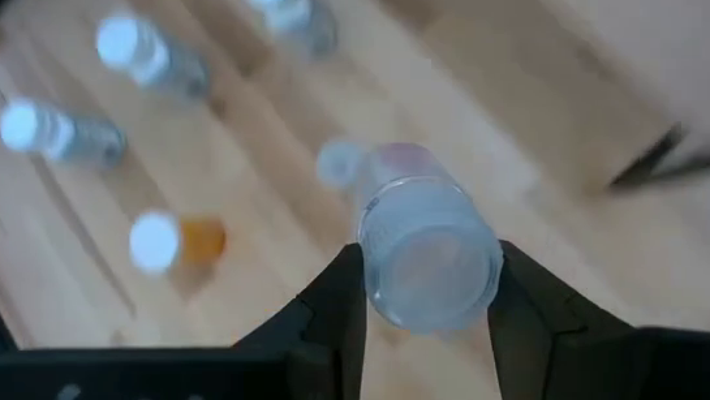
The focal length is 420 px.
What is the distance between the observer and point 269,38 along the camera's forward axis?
39.9 centimetres

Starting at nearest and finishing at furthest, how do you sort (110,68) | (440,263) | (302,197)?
(440,263) < (302,197) < (110,68)

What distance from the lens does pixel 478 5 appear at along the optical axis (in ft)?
1.10

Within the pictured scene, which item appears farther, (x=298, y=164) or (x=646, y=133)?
(x=298, y=164)

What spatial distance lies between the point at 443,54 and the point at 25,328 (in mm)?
521

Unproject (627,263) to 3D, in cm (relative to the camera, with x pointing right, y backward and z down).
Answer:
(19.3, -29.0, 4.5)

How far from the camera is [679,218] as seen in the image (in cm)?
28.1

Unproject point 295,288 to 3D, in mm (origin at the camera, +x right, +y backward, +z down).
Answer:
(-51, -371, 76)

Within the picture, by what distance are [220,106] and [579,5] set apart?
32.1cm

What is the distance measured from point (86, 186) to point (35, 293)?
0.13 meters

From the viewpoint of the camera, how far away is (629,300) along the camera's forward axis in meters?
0.29

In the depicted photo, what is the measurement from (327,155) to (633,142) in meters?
0.22

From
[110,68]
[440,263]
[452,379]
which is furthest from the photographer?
[110,68]

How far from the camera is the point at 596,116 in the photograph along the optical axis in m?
0.30

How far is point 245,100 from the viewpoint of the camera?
1.319ft

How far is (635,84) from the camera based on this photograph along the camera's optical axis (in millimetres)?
296

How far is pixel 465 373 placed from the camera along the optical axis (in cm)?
32.0

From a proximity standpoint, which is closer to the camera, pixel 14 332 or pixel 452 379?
pixel 452 379

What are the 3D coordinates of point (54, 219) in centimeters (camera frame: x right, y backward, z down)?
(-32.9, -47.5, 2.1)

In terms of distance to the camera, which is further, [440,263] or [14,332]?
[14,332]

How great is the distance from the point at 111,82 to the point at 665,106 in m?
0.52

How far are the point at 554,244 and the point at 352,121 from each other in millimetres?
189

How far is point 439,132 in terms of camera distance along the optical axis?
0.34 m
